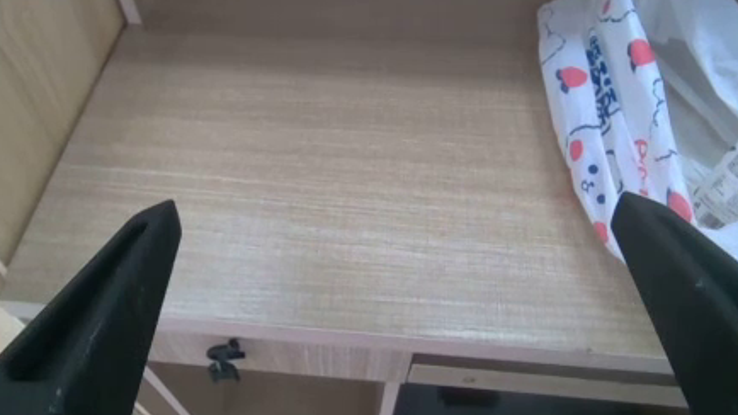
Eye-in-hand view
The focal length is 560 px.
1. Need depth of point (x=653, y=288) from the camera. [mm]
Roughly 115 mm from the viewpoint.
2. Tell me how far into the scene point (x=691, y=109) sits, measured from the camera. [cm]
I'd estimate 51.2 cm.
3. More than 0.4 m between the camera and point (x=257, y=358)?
yes
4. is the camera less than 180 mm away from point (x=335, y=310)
no
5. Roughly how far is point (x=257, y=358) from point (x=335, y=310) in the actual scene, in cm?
~12.9 cm
